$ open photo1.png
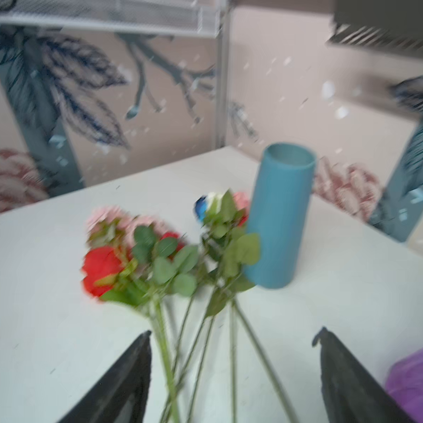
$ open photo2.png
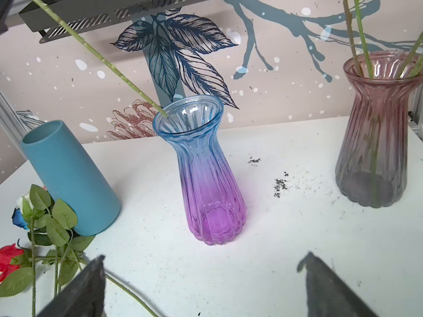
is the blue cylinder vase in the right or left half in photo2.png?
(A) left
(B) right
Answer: (A) left
